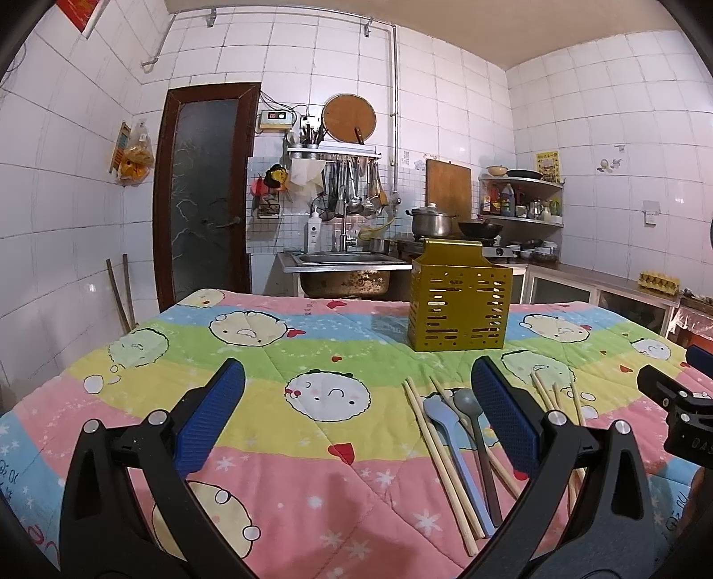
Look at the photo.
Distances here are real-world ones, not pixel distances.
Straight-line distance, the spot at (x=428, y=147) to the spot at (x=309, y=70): 1.03 meters.
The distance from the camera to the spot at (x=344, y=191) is 1.61 meters.
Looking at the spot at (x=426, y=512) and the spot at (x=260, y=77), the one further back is the spot at (x=260, y=77).
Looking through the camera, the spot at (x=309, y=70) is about 1.43 meters away.
